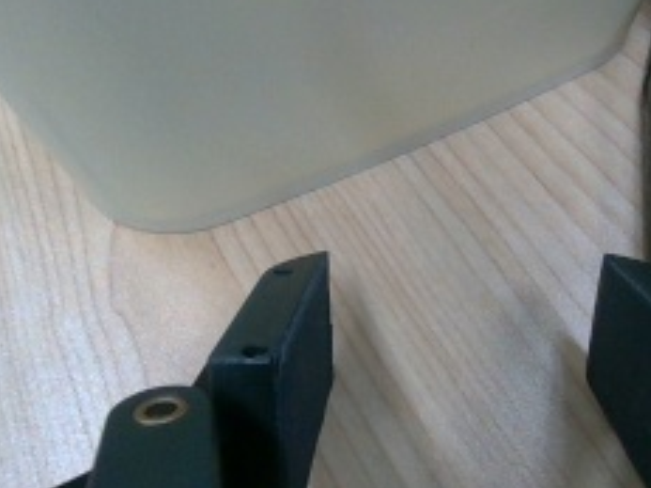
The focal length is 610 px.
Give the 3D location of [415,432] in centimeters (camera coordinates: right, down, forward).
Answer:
(1.5, 3.2, 10.2)

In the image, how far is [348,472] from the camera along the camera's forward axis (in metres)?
0.10

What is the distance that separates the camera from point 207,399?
67 millimetres

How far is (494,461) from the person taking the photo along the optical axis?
98 mm

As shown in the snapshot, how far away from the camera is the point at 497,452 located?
98 mm

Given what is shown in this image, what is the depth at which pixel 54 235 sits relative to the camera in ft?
0.44

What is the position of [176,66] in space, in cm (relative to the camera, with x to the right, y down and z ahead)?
(-2.1, -2.6, 9.4)

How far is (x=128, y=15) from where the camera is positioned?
0.277 feet

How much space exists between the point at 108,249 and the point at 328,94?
0.06 metres

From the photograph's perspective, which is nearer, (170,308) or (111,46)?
(111,46)

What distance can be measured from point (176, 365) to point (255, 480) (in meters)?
0.05

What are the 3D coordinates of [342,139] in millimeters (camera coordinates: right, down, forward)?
(4, -21, 124)

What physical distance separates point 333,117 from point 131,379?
6.0cm

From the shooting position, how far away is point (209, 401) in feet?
0.22

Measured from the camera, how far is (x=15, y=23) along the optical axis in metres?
0.08

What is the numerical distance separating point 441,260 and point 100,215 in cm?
7.2

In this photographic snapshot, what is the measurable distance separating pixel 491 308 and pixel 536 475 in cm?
3.1

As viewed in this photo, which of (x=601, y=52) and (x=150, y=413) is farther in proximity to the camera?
(x=601, y=52)

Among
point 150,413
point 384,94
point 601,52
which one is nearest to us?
point 150,413

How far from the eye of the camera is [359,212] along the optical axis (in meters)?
0.13

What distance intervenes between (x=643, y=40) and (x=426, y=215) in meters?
0.08

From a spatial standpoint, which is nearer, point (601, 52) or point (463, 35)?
point (463, 35)

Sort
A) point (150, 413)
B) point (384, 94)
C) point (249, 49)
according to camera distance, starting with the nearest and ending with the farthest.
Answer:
1. point (150, 413)
2. point (249, 49)
3. point (384, 94)
